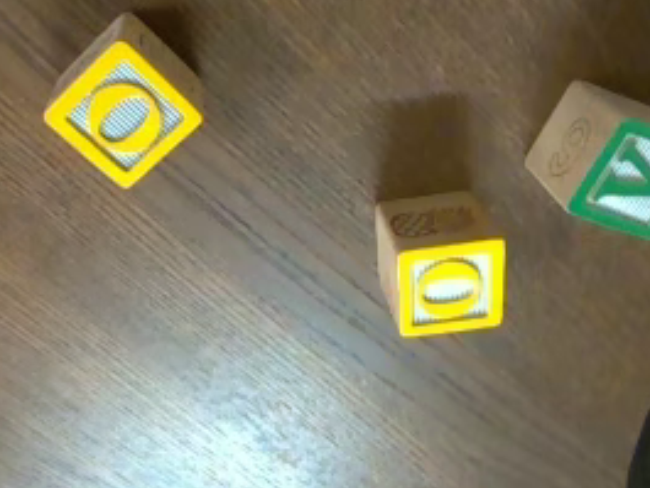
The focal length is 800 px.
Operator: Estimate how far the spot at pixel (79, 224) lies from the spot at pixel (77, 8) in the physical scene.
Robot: That's roughly 6.9 centimetres.
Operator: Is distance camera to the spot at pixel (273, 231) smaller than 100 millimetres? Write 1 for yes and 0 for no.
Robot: 0
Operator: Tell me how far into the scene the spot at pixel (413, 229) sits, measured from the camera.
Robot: About 24.0 centimetres.
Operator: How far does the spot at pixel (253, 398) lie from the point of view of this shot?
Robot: Close to 28.9 centimetres.
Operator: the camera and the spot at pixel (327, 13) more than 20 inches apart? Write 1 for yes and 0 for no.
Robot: 0
